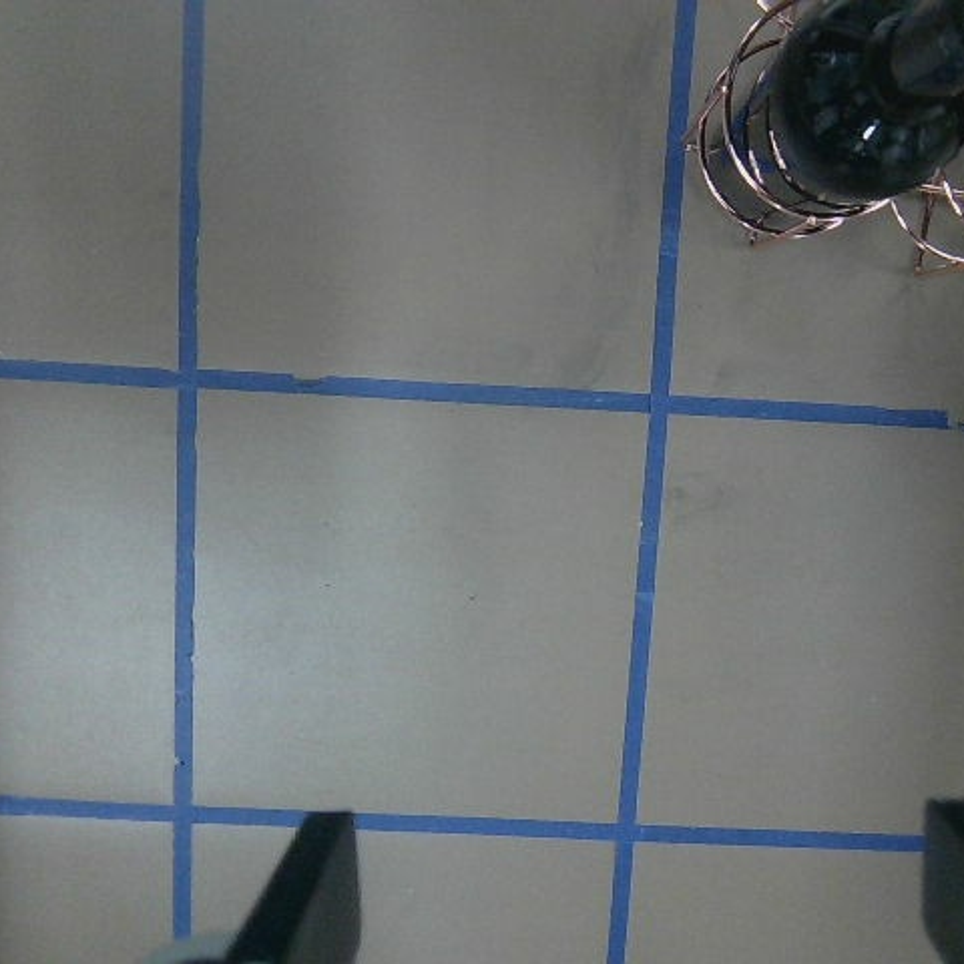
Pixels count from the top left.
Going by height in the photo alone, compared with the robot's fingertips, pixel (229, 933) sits lower.
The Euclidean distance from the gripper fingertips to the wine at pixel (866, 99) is 241 mm.
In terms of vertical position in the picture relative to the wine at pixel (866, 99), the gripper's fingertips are further down.
